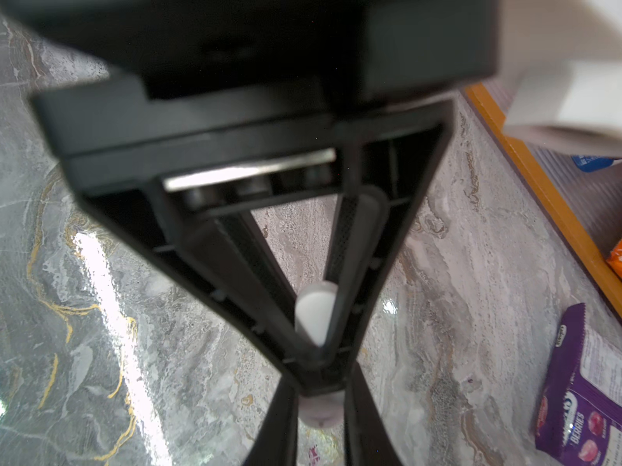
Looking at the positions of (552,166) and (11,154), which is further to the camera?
(552,166)

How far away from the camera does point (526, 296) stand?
27.3cm

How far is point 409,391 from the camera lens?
0.227 metres

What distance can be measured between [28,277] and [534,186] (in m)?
0.482

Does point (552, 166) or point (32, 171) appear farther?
point (552, 166)

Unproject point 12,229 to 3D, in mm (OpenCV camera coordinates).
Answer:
(-228, -2, 206)

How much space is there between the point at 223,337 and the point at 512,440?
269mm

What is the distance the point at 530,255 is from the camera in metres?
0.288

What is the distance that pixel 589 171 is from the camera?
32.4 cm

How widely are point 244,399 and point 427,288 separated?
0.186 m

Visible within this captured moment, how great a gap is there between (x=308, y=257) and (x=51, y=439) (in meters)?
0.210

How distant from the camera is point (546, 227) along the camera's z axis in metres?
0.302

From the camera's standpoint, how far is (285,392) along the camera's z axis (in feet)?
0.251

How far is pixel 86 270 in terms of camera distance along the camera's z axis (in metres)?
0.208

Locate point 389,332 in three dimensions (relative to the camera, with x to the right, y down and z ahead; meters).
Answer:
(0.072, 0.085, 0.237)

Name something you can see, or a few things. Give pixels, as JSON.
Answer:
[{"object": "usb drive", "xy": [315, 315]}]

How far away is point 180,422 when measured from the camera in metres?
0.194

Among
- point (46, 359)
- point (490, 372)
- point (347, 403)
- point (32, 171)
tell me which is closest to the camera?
point (347, 403)
